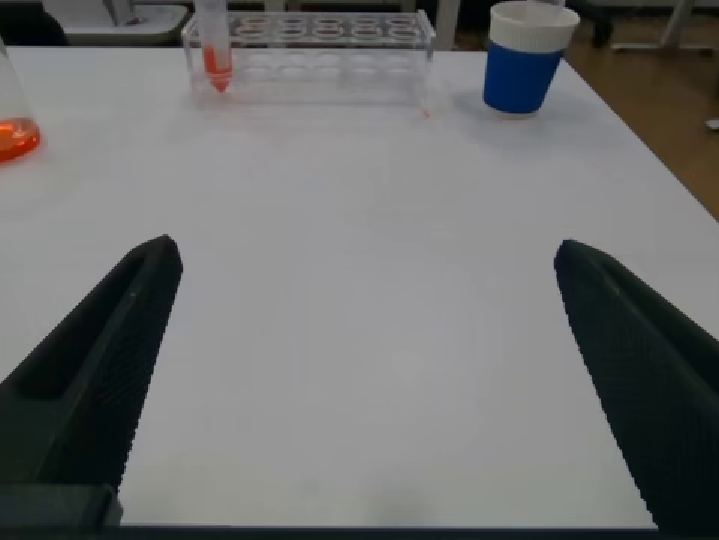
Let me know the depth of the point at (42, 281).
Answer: 12.1 inches
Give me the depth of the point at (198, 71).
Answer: 19.7 inches
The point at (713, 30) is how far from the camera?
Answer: 122.2 inches
